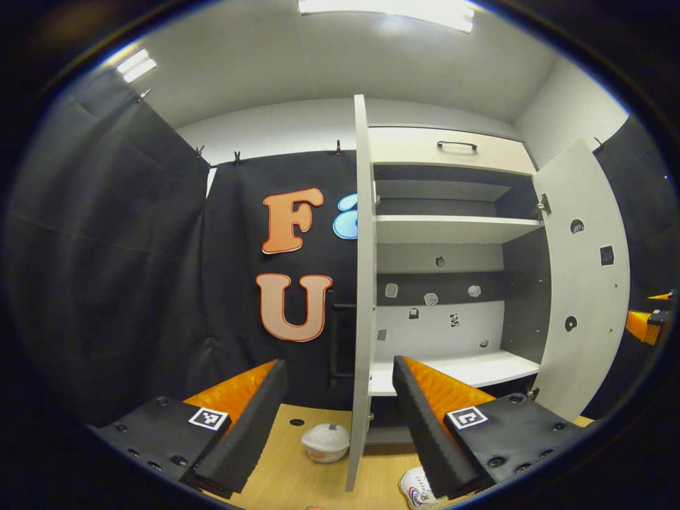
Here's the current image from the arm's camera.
distance camera to the spot at (292,226) - 38.6 inches
direct distance the spot at (298,263)–the spot at (292,226) - 7.6 inches
farther from lens, the spot at (298,263) or the spot at (416,353) - the spot at (298,263)
viewer distance to the spot at (316,390) - 33.8 inches
